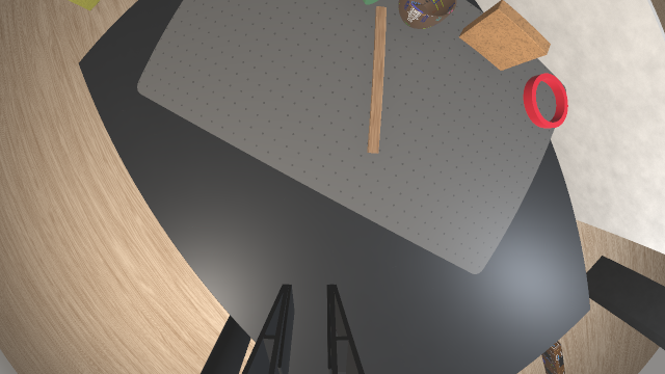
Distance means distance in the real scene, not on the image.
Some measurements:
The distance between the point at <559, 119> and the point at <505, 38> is 19.3cm.
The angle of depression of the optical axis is 81°.
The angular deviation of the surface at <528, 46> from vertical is 0°.
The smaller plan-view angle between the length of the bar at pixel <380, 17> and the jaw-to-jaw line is 86°.
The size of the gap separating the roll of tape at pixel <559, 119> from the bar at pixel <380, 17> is 25.1cm.
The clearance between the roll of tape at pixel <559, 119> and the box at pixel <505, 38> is 5.5cm.
